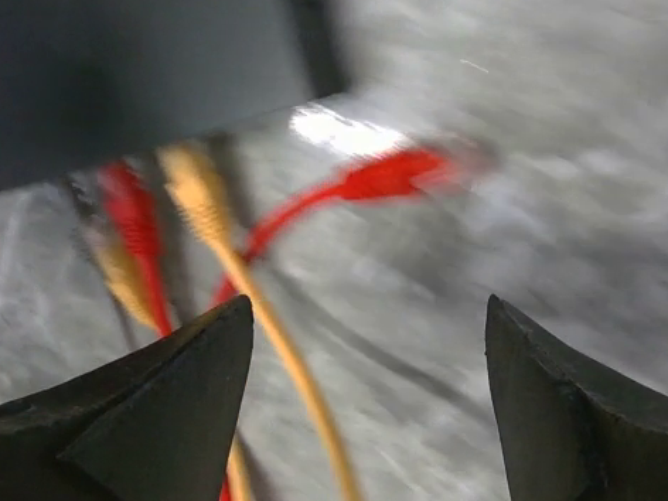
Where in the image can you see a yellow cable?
(300,367)

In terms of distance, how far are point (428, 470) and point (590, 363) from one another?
0.406ft

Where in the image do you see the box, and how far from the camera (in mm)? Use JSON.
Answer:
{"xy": [106, 33], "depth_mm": 160}

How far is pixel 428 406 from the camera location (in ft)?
0.628

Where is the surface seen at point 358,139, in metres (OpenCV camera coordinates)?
(0.008, -0.033, 0.166)

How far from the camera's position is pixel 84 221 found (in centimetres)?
20.1

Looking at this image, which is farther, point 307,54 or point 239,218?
point 239,218

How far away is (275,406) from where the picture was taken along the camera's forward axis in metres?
0.224

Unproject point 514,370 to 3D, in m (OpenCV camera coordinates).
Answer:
(0.036, 0.024, 0.110)

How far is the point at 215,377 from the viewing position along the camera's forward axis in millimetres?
120

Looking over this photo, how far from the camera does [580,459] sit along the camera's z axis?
7.1cm

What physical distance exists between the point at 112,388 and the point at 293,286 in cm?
11.1

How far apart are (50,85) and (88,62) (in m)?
0.019

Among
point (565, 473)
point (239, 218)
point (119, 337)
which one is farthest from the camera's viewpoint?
point (119, 337)

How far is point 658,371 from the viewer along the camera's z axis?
151 millimetres

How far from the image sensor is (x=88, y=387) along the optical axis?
3.56 inches

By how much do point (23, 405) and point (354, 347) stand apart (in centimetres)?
12.5

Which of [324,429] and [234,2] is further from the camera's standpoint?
[324,429]

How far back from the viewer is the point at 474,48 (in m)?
0.142
